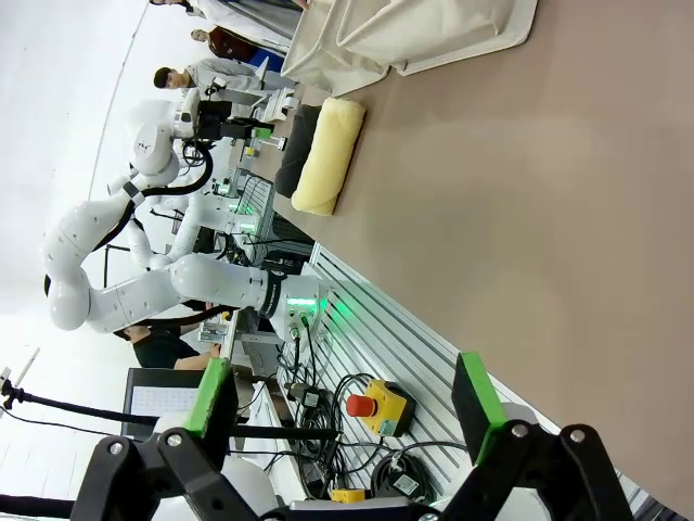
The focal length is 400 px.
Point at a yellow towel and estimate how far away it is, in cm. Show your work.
Pixel: (341, 118)
Edge pixels: (310, 211), (347, 100)
Apparent span = √((347 - 310)² + (211 - 100)²) = 117 px
Real span ≈ 20.6 cm
Depth = focal length · real span / apparent span = 400 · 20.6 / 117 = 70.4 cm
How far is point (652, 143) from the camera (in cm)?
21.6
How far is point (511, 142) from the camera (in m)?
0.352
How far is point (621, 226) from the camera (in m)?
0.237
